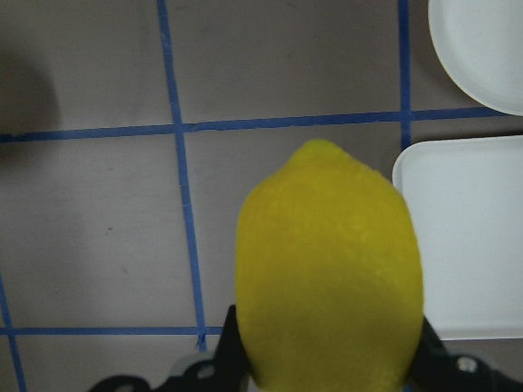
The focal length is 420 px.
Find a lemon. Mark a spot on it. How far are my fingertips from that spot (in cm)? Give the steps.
Where the fingertips would meet: pixel (322, 326), depth: about 16.0 cm
Lemon: pixel (329, 280), depth: about 11.7 cm
Forward = object depth - fingertip depth = 11.7 - 16.0 = -4.3 cm
Right of the fingertips: about -0.1 cm
Down from the fingertips: about -2.8 cm
Straight-line distance = sqrt(forward^2 + right^2 + down^2) = sqrt((-4.3)^2 + (-0.1)^2 + (-2.8)^2) = 5.1 cm
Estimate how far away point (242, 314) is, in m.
0.13
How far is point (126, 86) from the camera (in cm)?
44.6
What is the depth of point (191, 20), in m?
0.43
